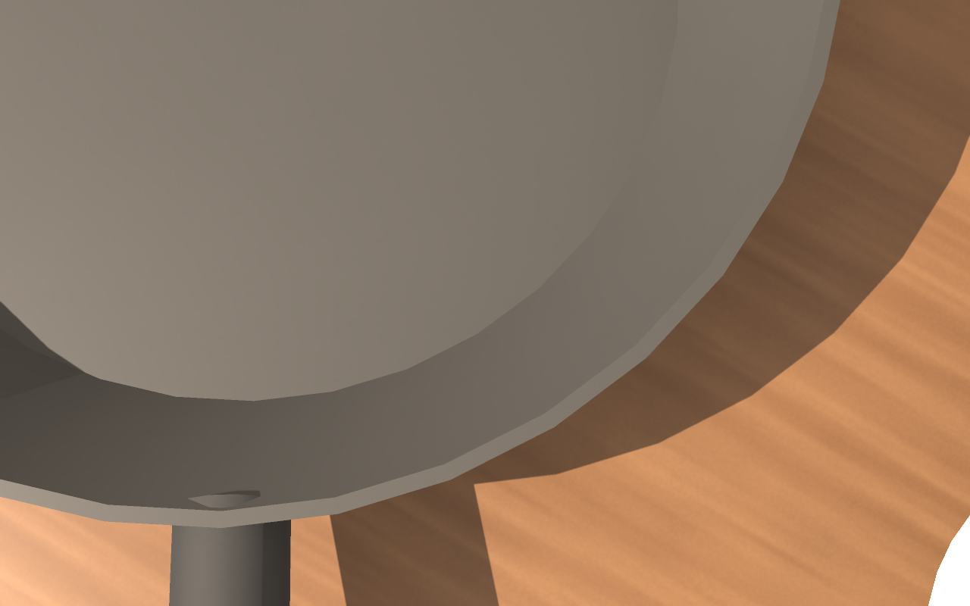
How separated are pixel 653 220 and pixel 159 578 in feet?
0.409

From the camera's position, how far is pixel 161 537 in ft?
1.064

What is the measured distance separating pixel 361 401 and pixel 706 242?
0.253ft

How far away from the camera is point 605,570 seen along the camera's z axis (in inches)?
12.72

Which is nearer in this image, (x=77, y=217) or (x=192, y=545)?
(x=192, y=545)

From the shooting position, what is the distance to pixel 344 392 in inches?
12.72

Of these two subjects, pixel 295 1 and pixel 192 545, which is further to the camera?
pixel 295 1

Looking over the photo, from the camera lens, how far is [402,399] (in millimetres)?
313

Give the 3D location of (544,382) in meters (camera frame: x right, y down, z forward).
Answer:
(0.011, 0.015, 0.293)

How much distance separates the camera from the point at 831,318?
332mm

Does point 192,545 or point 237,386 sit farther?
point 237,386

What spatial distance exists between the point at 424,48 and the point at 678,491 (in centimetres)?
10.9

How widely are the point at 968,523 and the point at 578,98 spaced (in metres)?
0.119

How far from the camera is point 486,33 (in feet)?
1.109

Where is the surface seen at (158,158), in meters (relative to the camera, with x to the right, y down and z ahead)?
(-0.069, -0.031, 0.334)

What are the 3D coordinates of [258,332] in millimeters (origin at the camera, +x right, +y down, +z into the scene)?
(-47, 6, 327)

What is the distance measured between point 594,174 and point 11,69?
0.127m

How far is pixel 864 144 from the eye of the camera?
33.8 centimetres

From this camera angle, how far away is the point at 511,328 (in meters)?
0.320

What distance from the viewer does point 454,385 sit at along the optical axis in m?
0.309
